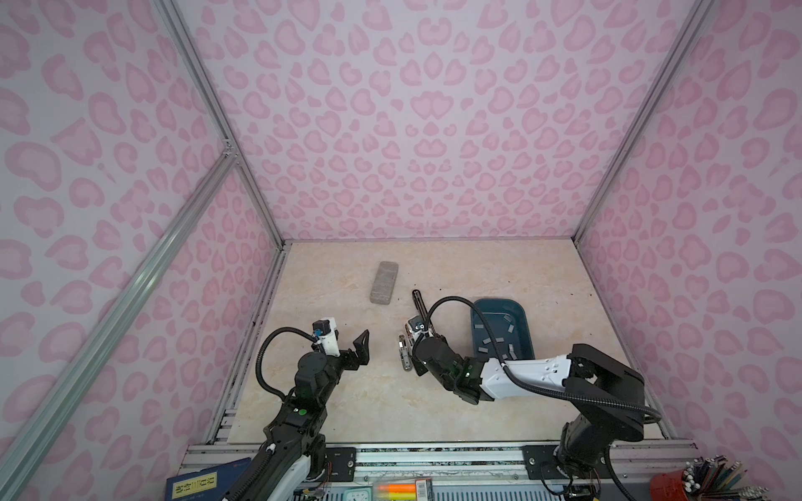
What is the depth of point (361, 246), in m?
1.221
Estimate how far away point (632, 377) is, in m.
0.478
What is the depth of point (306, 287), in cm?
109.7
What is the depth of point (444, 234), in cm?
126.1
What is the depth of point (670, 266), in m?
0.841
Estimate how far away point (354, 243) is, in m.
1.244
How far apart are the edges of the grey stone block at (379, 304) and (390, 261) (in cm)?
17.8
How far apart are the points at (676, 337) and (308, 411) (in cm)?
93.8
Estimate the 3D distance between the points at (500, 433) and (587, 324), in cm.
45.6
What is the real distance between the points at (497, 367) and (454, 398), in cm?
30.7
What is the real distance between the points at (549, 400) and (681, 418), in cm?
33.2
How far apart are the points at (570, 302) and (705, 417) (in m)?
0.425
